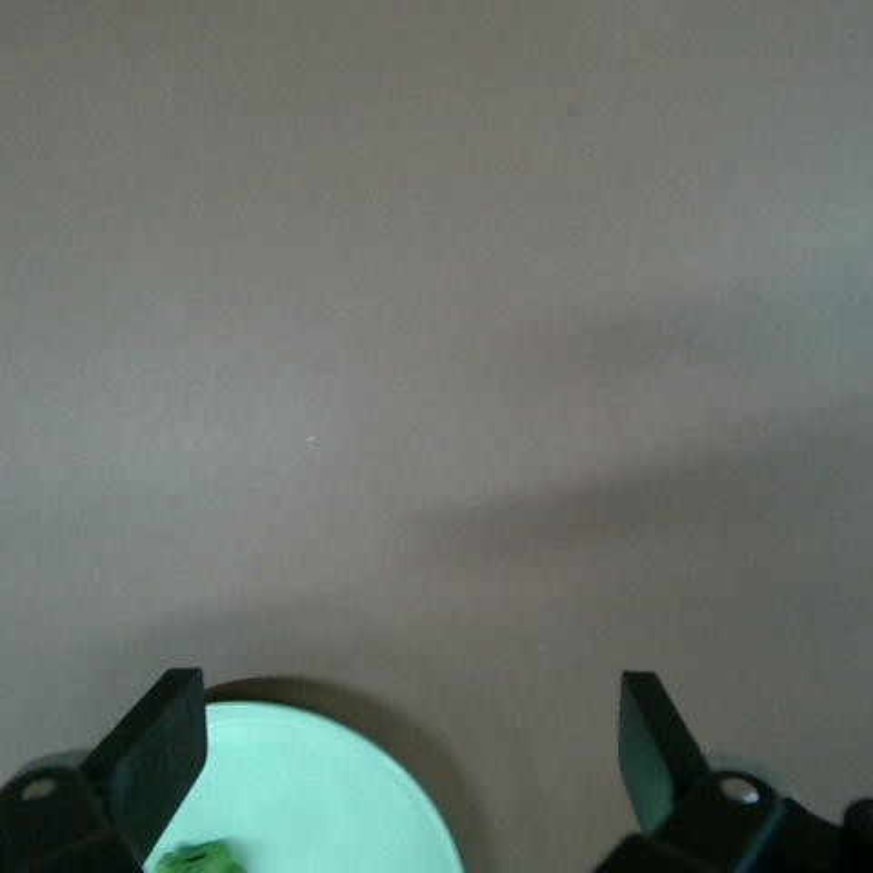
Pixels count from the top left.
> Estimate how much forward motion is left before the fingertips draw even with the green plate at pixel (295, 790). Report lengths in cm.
Roughly 16.1 cm.
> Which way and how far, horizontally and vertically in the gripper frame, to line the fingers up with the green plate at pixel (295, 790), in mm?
It's 67 mm left and 118 mm down.
